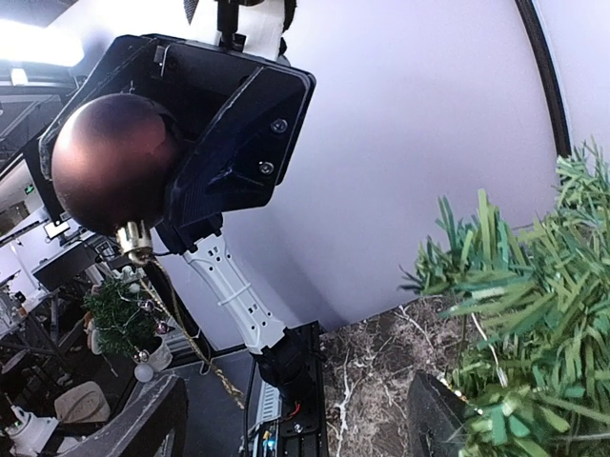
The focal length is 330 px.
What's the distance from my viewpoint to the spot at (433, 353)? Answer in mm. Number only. 514
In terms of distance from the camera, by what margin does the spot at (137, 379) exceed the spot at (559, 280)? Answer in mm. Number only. 661
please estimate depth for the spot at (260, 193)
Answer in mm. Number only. 151
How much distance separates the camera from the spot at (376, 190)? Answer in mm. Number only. 645
